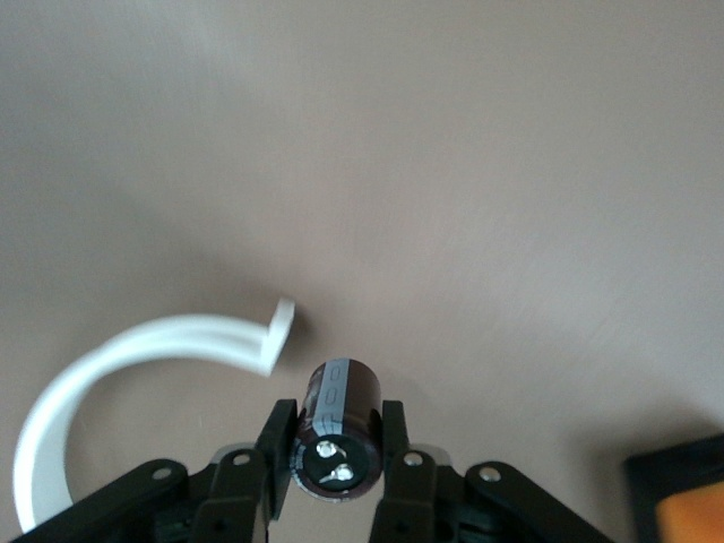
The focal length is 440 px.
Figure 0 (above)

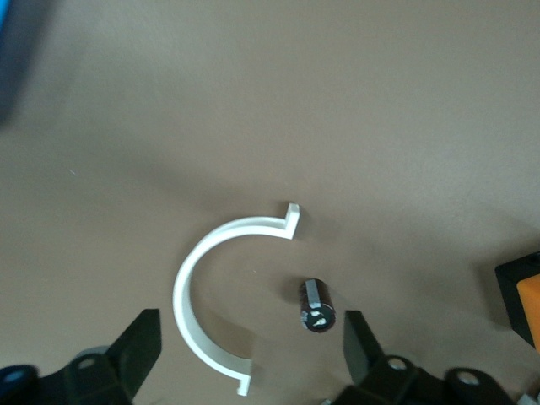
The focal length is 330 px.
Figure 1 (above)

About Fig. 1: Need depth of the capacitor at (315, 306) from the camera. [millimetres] Roughly 269 millimetres from the viewpoint.
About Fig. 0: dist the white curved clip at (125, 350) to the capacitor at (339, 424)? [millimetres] That's roughly 111 millimetres.
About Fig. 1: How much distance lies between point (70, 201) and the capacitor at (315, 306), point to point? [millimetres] Approximately 245 millimetres.
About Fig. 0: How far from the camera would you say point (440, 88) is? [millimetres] The camera is 198 millimetres from point (440, 88).
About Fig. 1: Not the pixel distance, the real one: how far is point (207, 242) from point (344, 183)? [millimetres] Roughly 132 millimetres in a straight line.
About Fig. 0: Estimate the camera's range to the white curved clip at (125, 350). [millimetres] Its depth is about 187 millimetres.
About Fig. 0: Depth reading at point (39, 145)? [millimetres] Roughly 193 millimetres.
